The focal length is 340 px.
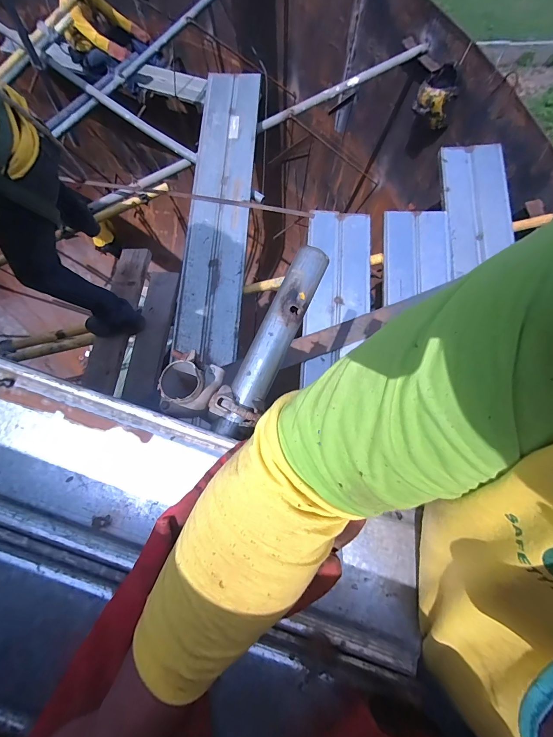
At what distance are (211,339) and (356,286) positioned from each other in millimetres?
688

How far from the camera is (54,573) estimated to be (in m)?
0.328

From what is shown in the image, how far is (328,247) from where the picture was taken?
1529 millimetres

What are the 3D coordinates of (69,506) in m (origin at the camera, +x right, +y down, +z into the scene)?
(-0.205, 0.135, 0.337)

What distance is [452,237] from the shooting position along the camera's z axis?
1537mm

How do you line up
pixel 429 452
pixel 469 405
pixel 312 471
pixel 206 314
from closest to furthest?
pixel 469 405
pixel 429 452
pixel 312 471
pixel 206 314

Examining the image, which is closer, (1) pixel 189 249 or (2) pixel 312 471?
(2) pixel 312 471

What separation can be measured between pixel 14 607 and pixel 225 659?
208mm

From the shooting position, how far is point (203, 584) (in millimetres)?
258

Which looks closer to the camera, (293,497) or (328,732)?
(293,497)

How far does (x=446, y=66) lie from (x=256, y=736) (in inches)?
103.03

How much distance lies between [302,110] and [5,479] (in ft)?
7.127

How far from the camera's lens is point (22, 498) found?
334mm

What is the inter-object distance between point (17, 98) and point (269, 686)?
1.379 m

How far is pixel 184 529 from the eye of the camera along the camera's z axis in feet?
0.949

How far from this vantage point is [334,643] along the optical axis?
0.337m

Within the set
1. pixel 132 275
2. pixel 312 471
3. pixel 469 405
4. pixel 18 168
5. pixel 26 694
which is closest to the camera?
pixel 469 405

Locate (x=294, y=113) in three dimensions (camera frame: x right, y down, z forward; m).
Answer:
(0.102, -1.426, 1.789)

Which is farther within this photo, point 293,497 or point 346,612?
point 346,612

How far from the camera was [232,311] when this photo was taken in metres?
1.487

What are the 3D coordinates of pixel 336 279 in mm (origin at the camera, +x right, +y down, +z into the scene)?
(273, -406, 1507)

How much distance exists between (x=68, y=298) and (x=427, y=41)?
2.288m

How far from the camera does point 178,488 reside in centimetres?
35.0
